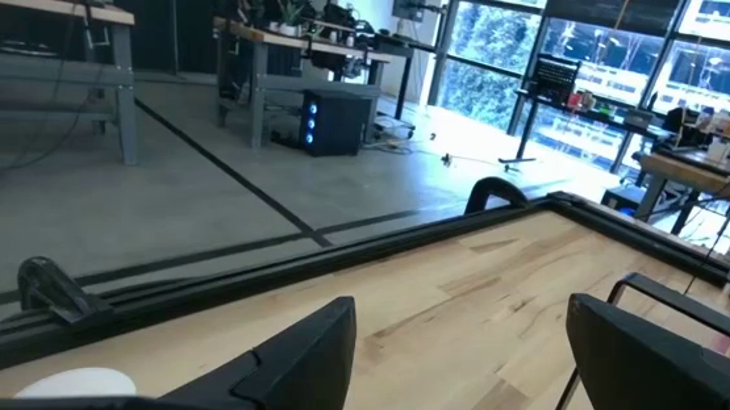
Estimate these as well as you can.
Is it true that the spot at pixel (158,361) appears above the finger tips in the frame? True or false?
false
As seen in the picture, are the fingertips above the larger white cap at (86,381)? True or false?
true
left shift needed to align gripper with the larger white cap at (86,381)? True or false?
true
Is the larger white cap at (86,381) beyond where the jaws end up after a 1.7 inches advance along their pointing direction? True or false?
true
